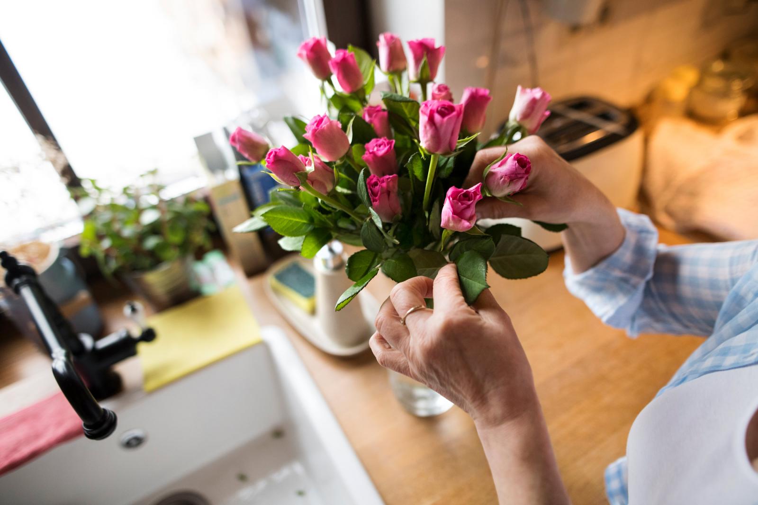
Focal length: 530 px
The estimated depth of the pink rose bouquet from the camera is 0.460 m.
The estimated depth of the glass vase from the camera is 0.615 m.
The estimated depth of the white soap dispenser from the camera is 0.644 m.
The estimated depth of the yellow dish cloth from the camera is 0.743 m.
The estimated depth of point [395, 121] from the camera is 0.459 m.
The estimated depth of point [554, 80] from the camera is 0.914 m.
The pink rose bouquet seen at [398, 172] lies at a distance from the glass vase seen at [418, 396] of about 0.284 m.
Point [293, 315] has a depth from the camera of 0.765 m.
